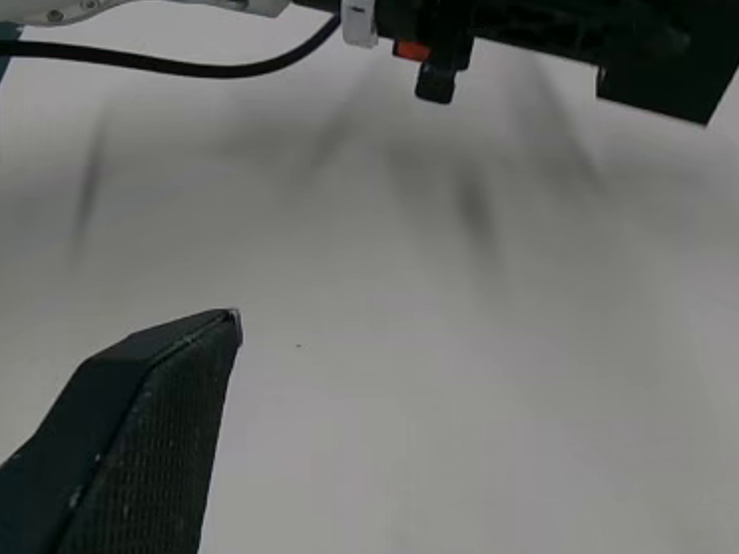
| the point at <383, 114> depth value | 13.5 inches |
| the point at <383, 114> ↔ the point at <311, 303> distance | 4.2 inches |
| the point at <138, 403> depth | 2.9 inches |
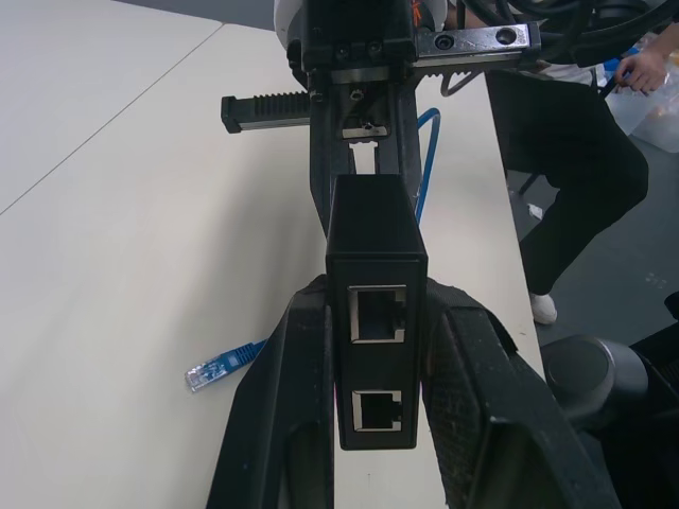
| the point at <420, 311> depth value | 3.2 inches |
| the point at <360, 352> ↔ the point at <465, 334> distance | 1.0 inches |
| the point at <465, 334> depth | 2.7 inches |
